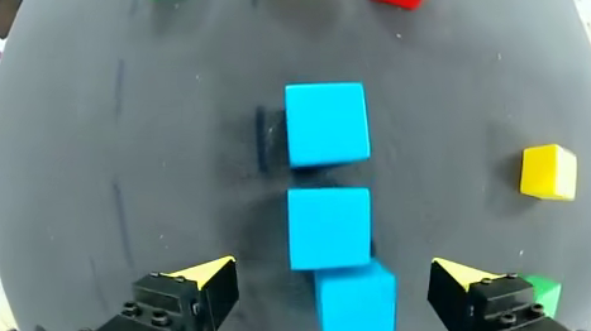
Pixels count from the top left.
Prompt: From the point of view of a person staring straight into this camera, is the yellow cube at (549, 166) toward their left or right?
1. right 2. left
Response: 2. left

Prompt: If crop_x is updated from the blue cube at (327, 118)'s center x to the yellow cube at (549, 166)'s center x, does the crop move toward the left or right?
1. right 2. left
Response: 1. right

